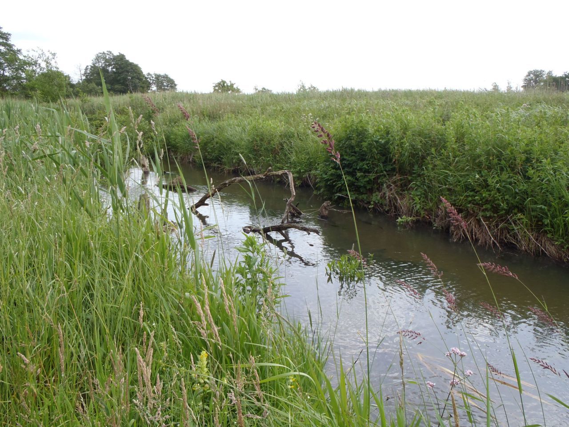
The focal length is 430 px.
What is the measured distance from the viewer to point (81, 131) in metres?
2.59

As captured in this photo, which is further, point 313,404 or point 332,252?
point 332,252

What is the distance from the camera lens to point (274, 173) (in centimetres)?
641

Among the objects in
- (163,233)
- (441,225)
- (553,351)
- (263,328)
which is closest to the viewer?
(263,328)

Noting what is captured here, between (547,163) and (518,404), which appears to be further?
(547,163)

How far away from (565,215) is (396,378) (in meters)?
3.48

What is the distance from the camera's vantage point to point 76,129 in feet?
8.46

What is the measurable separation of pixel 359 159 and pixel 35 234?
6284 mm

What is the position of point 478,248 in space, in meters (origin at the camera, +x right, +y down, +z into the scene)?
(2.70, 0.49, 5.99)

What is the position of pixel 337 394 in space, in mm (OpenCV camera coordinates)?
(257, 874, 2078)

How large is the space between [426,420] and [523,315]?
2392mm

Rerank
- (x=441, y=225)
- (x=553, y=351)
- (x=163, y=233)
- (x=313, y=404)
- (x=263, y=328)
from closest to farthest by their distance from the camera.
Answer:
1. (x=313, y=404)
2. (x=263, y=328)
3. (x=163, y=233)
4. (x=553, y=351)
5. (x=441, y=225)

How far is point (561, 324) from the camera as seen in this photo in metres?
3.95

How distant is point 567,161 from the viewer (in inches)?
219

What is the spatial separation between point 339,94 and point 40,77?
1439 centimetres

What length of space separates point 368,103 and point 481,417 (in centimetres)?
1199

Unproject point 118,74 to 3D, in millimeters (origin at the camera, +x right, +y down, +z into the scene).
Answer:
(-20952, -17586, 54250)

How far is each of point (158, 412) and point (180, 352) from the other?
1084 mm

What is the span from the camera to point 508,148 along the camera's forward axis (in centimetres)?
603

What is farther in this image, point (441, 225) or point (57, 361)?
point (441, 225)

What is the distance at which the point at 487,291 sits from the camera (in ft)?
15.4

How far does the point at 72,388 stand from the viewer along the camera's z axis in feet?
5.57

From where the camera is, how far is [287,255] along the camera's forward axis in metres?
5.62
